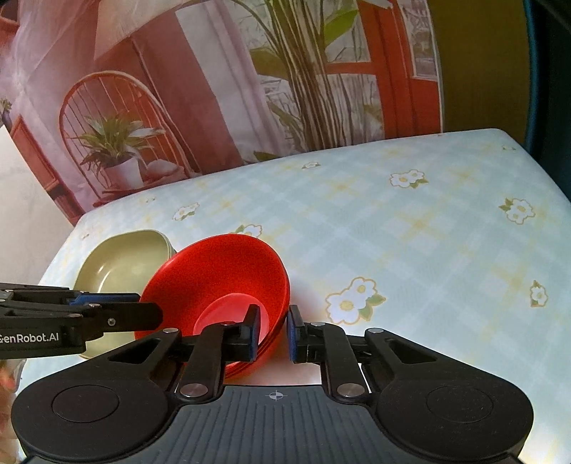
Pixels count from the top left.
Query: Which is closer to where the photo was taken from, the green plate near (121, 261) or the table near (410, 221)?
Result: the table
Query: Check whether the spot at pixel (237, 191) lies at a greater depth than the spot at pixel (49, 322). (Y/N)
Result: Y
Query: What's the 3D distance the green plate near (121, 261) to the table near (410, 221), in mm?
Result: 323 millimeters
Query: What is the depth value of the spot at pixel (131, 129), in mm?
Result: 497 millimeters
